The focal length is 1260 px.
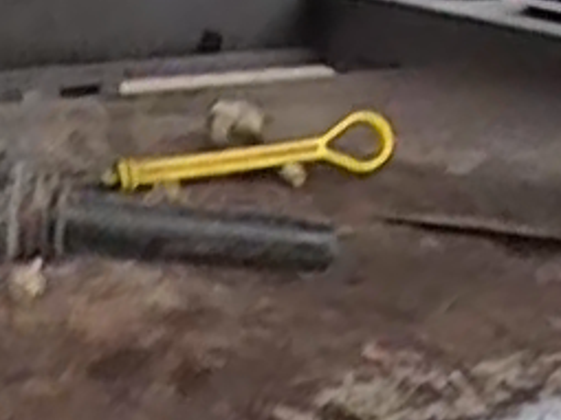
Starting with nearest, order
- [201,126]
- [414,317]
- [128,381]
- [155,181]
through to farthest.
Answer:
[128,381]
[414,317]
[155,181]
[201,126]

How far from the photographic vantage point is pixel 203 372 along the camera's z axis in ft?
1.350

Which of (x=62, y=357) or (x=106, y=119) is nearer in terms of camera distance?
(x=62, y=357)

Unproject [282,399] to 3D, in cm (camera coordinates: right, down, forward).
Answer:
(0.1, 5.9, 39.7)

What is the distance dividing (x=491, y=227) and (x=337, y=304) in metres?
0.107

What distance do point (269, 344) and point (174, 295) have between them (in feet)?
0.176

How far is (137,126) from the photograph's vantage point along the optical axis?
0.727 m

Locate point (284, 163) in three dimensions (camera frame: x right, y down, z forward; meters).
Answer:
(0.002, -0.023, 0.620)

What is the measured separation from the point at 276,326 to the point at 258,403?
0.062 metres

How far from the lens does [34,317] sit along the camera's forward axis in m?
0.446

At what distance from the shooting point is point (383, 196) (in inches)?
23.79

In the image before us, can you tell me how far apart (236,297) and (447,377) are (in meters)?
0.097

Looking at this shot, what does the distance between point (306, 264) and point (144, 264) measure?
6.4 centimetres

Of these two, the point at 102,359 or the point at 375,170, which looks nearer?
the point at 102,359

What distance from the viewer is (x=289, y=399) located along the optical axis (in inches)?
15.61

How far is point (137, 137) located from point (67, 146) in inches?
1.70

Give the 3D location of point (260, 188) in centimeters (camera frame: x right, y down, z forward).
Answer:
(-1.0, -1.1, 61.1)

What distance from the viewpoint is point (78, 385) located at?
395 millimetres

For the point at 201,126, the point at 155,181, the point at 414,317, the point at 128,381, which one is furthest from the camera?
the point at 201,126

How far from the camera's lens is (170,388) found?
1.309ft

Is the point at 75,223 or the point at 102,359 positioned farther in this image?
the point at 75,223

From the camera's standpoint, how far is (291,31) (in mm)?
2413

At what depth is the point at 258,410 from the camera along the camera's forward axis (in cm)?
38.9
